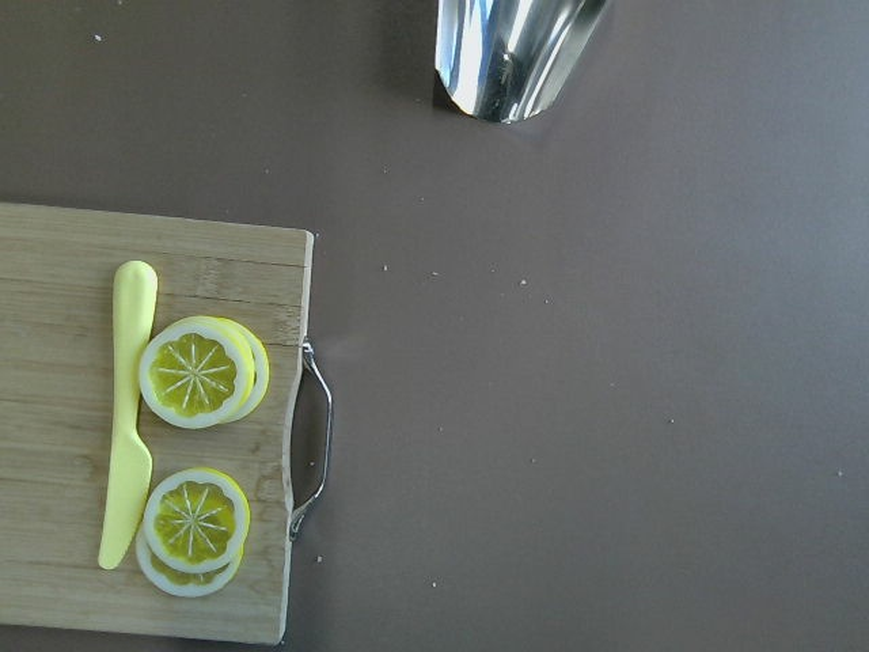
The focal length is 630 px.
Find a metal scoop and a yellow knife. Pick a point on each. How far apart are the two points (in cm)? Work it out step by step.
Metal scoop: at (511, 48), depth ≈ 34.0 cm
Yellow knife: at (129, 408), depth ≈ 34.1 cm
Difference in the image plane ≈ 28.6 cm
Depth difference = 34.1 − 34.0 = 0.1 cm
Total distance = √(difference in the image plane² + depth difference²) = √(28.6² + 0.1²) = 28.6 cm
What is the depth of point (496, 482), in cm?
37.4
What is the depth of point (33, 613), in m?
0.356
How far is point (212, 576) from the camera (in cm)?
35.2
